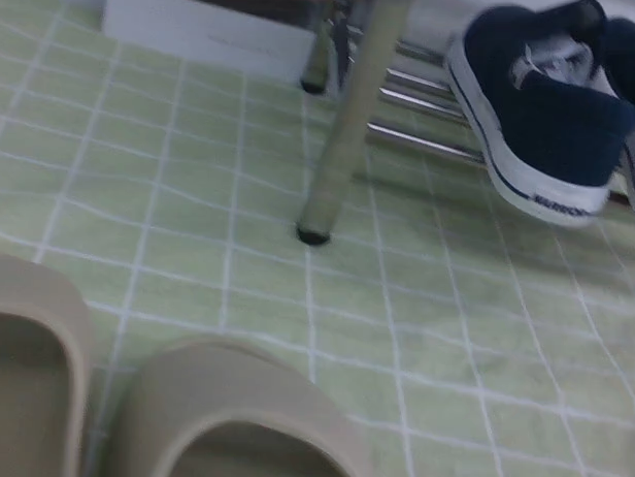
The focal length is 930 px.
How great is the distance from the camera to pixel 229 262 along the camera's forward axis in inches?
20.72

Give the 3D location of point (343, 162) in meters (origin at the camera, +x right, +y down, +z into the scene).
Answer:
(0.015, -0.044, 0.539)

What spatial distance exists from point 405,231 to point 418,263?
0.117ft

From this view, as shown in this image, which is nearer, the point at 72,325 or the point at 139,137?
the point at 72,325

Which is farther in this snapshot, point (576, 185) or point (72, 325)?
point (576, 185)

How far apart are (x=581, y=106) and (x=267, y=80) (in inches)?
12.50

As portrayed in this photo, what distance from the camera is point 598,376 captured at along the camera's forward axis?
1.786 ft

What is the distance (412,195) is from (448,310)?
0.423 ft

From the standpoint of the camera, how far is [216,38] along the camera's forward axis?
72.5 centimetres

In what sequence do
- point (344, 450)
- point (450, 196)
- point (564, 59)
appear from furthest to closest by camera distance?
point (450, 196)
point (564, 59)
point (344, 450)

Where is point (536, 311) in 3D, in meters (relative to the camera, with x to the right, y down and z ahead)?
(0.138, 0.046, 0.584)

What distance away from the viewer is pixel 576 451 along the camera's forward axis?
1.585ft

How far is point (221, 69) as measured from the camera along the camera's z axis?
2.396 ft

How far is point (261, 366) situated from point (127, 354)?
93 mm

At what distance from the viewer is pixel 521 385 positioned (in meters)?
0.515

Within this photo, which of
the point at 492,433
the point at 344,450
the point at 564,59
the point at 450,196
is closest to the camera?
the point at 344,450

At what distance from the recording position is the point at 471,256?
61.4cm

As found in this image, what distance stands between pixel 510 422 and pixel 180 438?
0.234 m

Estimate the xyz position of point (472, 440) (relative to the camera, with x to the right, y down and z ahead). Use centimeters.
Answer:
(7.8, 10.1, 46.6)

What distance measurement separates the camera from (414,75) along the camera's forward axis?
667 mm

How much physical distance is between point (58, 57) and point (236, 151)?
0.486 ft

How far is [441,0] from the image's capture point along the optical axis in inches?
29.01

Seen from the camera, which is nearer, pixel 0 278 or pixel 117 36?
pixel 0 278
